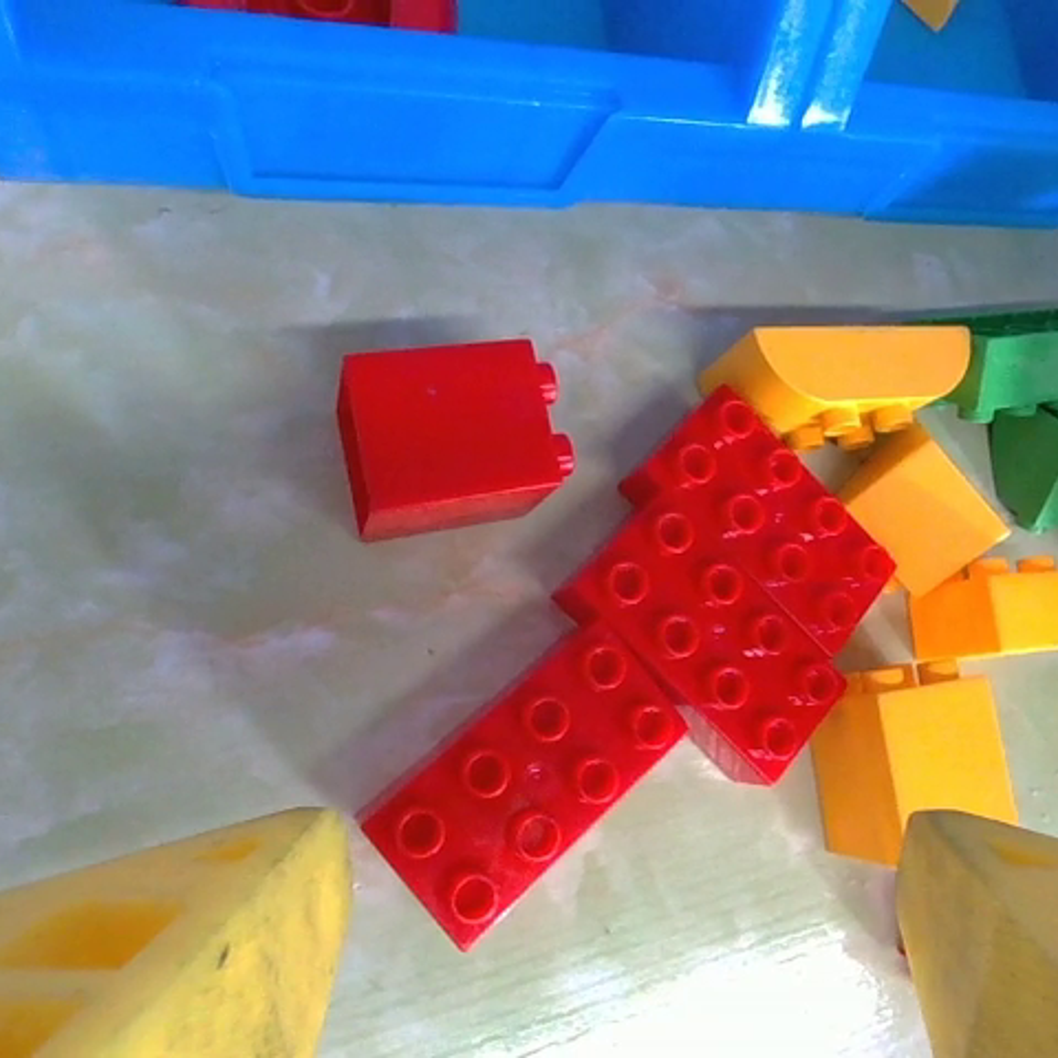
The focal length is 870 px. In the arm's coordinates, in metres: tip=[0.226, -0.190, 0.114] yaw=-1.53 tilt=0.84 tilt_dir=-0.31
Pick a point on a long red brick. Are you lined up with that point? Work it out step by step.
Long red brick: at (534, 783)
Going straight down, the gripper lands at: (477, 781)
Error right in the image ≈ 0.012 m
Error up in the image ≈ 0.001 m
Image right, in the arm's axes = (cos(yaw), sin(yaw)) = (cos(-1.53), sin(-1.53)) = (0.041, -0.999)
Image up, in the arm's axes = (-sin(yaw), cos(yaw)) = (0.999, 0.041)
Move = error right × image right + error up × image up = 0.012 × (0.041, -0.999) + 0.001 × (0.999, 0.041) = (0.001, -0.012) m
New position = tip + move = (0.226, -0.190) + (0.001, -0.012) = (0.227, -0.202) m
Length of the move = √(0.001² + (-0.012)²) = 0.012 m
Lined up (within 0.02 m)? 0.012 < 0.02, so yes
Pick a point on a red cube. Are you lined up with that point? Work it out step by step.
Red cube: at (448, 435)
Going straight down, the gripper lands at: (477, 781)
Error right in the image ≈ -0.011 m
Error up in the image ≈ 0.066 m
Image right, in the arm's axes = (cos(yaw), sin(yaw)) = (cos(-1.53), sin(-1.53)) = (0.041, -0.999)
Image up, in the arm's axes = (-sin(yaw), cos(yaw)) = (0.999, 0.041)
Move = error right × image right + error up × image up = -0.011 × (0.041, -0.999) + 0.066 × (0.999, 0.041) = (0.065, 0.014) m
New position = tip + move = (0.226, -0.190) + (0.065, 0.014) = (0.291, -0.176) m
Length of the move = √(0.065² + 0.014²) = 0.066 m
Lined up (within 0.02 m)? 0.066 ≥ 0.02, so no
